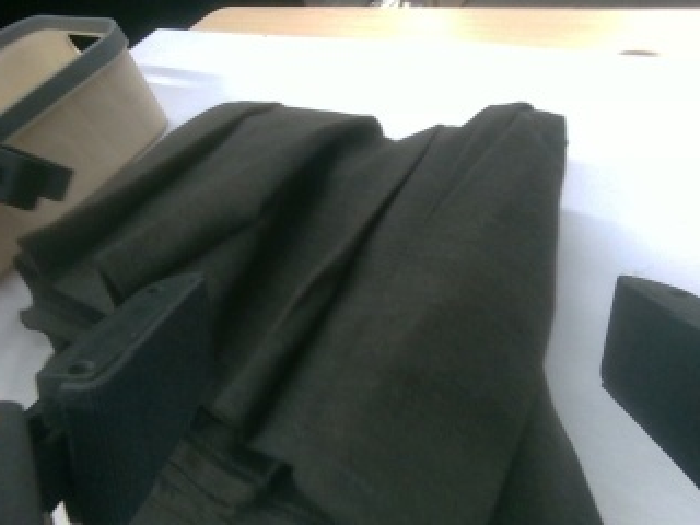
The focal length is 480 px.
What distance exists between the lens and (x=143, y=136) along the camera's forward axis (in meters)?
0.42

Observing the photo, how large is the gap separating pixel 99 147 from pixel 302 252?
261 millimetres

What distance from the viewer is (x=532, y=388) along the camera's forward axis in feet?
0.48

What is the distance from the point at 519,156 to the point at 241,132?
16.6 cm

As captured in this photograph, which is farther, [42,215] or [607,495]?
[42,215]

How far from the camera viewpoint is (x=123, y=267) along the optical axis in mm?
179

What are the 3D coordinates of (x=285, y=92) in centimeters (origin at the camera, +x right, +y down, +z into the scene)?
(-5.6, -14.8, 41.5)

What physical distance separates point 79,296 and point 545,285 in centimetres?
20.8

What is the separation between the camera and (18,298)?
1.118ft

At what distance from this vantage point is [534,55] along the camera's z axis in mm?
346

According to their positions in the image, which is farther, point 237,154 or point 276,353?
point 237,154

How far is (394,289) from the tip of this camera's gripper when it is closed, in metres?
0.05

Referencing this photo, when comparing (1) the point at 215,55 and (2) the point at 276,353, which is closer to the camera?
(2) the point at 276,353

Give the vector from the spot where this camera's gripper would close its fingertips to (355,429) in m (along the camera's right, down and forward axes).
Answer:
(-0.010, 0.037, 0.016)

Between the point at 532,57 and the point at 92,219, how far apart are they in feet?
1.02

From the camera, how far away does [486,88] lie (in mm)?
338

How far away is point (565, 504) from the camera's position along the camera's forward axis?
0.14 meters

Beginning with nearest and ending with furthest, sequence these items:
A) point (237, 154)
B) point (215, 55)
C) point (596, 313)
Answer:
point (596, 313) < point (237, 154) < point (215, 55)

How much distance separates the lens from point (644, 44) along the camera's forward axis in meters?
0.34

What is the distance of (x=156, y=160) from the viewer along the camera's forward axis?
0.28 metres

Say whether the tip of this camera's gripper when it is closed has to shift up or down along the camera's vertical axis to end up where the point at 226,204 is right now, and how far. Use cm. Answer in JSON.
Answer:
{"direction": "up", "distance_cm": 3.3}

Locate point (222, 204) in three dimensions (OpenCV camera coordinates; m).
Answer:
(-0.054, -0.025, 0.203)

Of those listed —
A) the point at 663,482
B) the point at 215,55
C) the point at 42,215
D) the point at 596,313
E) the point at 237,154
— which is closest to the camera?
the point at 663,482

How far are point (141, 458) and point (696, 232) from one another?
252mm

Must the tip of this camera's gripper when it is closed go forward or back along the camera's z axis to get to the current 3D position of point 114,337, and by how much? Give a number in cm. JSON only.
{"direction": "back", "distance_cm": 4.1}

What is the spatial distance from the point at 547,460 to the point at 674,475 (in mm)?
62

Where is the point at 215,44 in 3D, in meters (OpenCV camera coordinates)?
(-0.148, -0.240, 0.525)
